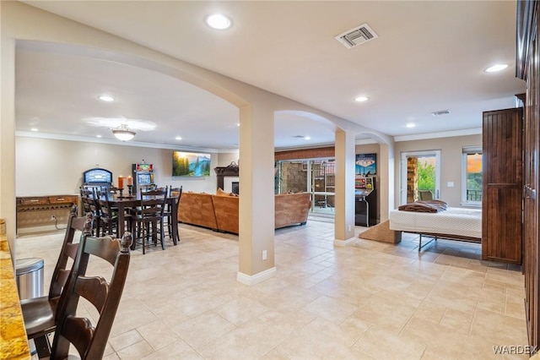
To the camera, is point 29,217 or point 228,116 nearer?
point 228,116

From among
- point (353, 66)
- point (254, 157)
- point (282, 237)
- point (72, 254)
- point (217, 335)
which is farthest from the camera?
point (282, 237)

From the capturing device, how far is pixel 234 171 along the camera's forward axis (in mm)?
10531

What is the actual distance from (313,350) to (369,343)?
0.47 metres

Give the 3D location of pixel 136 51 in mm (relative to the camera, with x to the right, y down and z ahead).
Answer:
(-1151, -1107, 2287)

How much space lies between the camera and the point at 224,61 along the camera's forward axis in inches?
103

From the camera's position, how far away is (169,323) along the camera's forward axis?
240cm

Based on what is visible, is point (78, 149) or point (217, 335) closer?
point (217, 335)

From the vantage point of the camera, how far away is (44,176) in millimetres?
6871

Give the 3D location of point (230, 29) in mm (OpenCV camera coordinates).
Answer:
(-303, -1163, 2053)

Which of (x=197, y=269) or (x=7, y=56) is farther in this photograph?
(x=197, y=269)

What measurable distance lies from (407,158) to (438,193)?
1.21 metres

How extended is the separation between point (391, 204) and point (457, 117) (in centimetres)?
304

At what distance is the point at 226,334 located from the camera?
223 cm

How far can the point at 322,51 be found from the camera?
2.42 m

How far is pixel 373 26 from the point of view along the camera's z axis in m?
2.03

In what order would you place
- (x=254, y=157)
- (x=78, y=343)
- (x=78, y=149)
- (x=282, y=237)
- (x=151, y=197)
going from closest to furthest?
(x=78, y=343), (x=254, y=157), (x=151, y=197), (x=282, y=237), (x=78, y=149)

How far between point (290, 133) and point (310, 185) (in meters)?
3.16

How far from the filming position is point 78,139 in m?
7.34

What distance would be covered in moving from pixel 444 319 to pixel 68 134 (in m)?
8.70

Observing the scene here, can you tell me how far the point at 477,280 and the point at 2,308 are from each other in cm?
441

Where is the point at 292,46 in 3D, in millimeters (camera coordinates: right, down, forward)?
(196, -1170, 2326)

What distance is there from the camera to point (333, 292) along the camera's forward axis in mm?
3033
